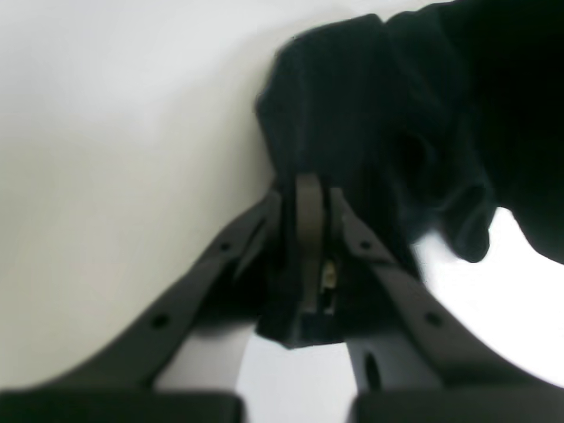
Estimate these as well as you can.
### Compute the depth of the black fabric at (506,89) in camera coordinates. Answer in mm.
It's roughly 169 mm from the lens.

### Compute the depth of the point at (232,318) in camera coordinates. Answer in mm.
It's roughly 81 mm from the lens.

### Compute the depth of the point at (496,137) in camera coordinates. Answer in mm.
It's roughly 173 mm from the lens.

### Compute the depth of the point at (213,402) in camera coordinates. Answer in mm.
It's roughly 41 mm from the lens.

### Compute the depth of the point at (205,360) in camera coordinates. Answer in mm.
It's roughly 69 mm from the lens.

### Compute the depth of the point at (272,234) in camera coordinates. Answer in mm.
It's roughly 93 mm from the lens.

